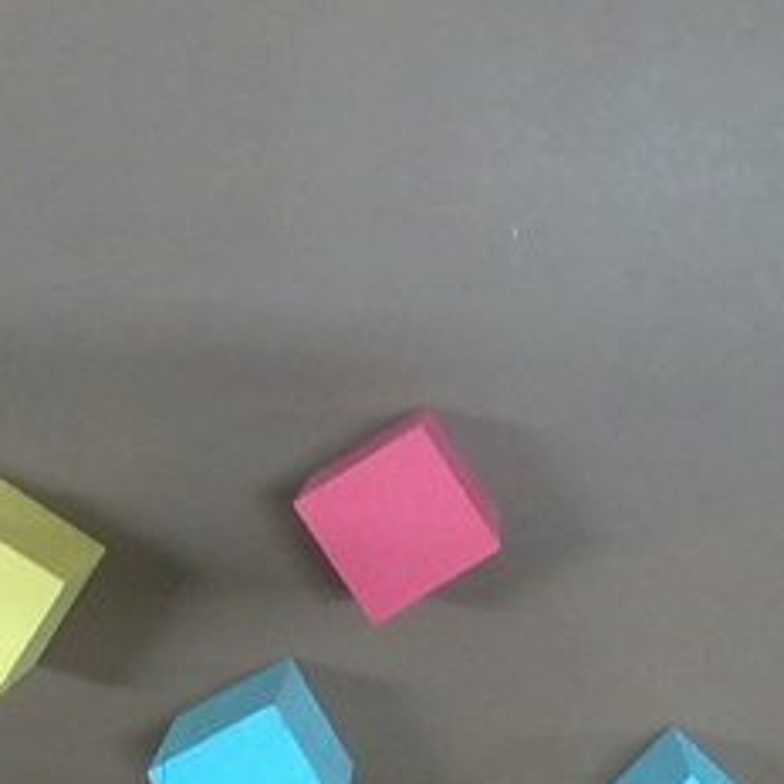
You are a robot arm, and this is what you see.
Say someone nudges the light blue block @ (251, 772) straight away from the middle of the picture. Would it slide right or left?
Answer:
Left.
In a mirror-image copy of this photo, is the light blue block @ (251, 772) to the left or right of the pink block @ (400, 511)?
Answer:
Right.
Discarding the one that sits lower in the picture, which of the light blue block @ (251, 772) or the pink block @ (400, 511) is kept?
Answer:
The pink block.
